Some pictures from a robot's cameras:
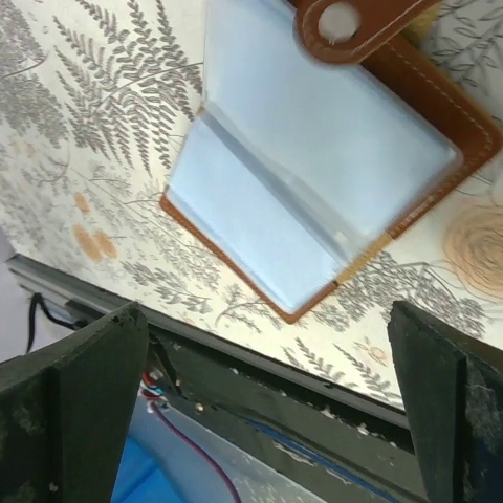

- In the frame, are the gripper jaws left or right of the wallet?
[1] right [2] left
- [2] left
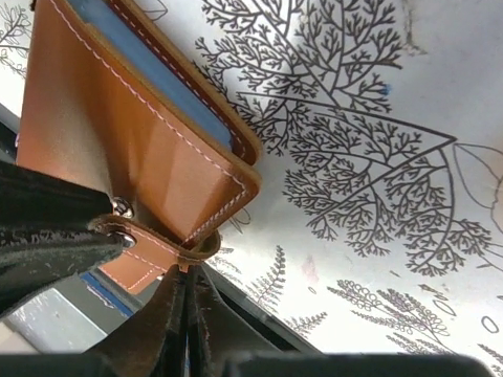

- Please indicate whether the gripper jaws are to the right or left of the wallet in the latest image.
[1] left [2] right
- [2] right
